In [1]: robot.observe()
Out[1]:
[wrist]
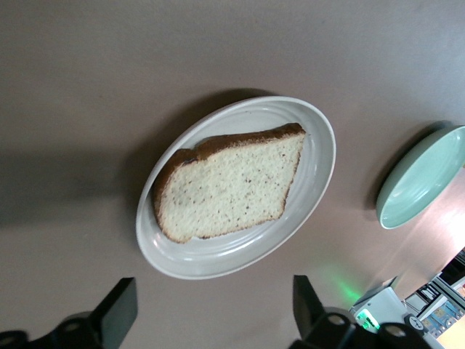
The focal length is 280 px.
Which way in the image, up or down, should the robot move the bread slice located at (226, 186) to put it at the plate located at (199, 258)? Down
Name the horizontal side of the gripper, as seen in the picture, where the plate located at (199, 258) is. Left
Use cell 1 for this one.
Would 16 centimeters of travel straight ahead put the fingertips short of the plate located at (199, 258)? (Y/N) N
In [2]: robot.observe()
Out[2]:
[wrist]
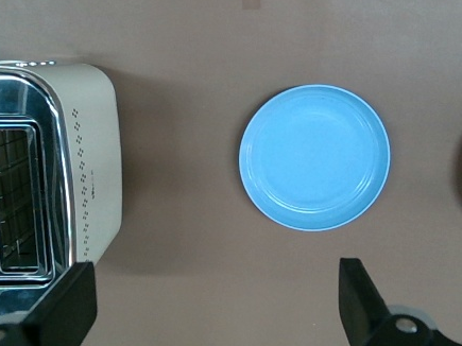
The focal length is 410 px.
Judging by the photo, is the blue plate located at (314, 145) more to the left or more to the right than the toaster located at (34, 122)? Right
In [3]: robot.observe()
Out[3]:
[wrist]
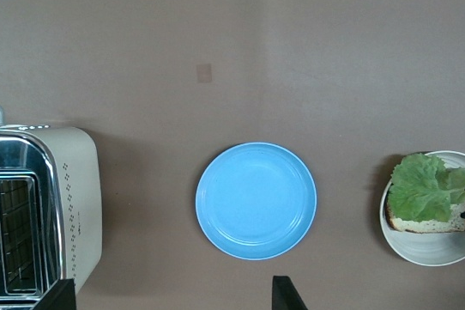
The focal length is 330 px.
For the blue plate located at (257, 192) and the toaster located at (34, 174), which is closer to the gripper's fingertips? The toaster
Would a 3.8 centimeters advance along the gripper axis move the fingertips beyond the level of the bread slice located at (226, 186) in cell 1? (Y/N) N
